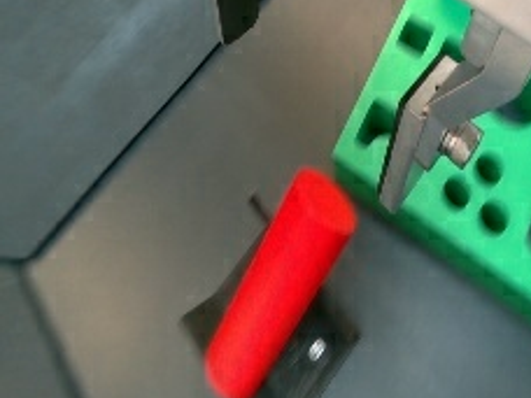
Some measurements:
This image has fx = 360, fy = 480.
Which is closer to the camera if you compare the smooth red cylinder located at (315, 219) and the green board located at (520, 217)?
the smooth red cylinder
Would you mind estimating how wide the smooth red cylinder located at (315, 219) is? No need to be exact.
2 inches
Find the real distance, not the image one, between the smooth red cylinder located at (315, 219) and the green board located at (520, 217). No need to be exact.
7 inches
